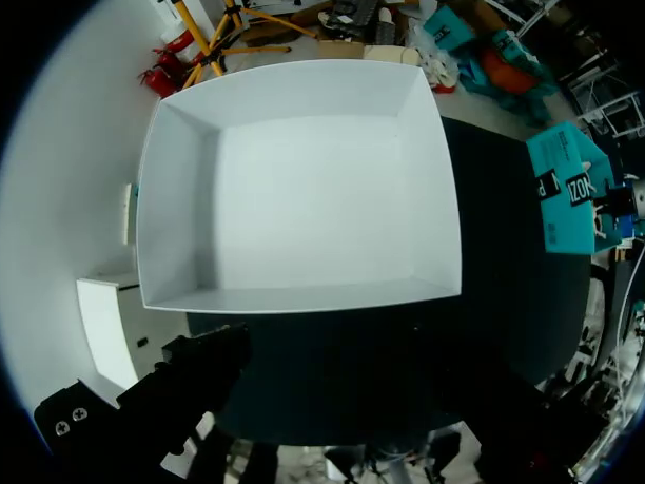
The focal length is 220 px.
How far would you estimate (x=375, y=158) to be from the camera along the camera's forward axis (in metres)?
0.345

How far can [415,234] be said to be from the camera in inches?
12.61

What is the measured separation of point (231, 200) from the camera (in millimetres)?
349

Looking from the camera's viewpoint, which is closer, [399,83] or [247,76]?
[247,76]

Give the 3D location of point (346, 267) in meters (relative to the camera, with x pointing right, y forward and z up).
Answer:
(0.037, 0.341, -0.039)

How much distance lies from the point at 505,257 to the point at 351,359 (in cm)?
36.1

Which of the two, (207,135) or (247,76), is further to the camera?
(207,135)

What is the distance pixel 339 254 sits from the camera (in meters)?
0.342

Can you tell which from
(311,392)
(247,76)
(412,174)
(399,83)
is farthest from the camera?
(311,392)

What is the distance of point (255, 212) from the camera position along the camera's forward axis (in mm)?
347

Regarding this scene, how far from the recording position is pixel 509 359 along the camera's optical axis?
0.325 meters

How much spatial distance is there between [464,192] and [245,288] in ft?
1.380

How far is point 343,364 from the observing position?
33.7 cm

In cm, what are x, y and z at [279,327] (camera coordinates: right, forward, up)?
(-7.1, 34.1, -13.9)

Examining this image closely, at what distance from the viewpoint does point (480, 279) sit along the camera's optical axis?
33.5cm

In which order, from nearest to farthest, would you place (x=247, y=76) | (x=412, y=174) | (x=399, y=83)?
(x=247, y=76)
(x=399, y=83)
(x=412, y=174)

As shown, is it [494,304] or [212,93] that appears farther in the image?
[494,304]

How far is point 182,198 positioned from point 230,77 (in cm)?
20.4

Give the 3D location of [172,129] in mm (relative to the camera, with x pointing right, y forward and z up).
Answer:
(-238, 258, 180)

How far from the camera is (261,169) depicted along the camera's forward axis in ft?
1.144

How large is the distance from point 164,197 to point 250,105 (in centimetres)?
19.3

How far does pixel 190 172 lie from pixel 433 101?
15.25 inches

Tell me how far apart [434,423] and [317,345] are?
1.145 ft
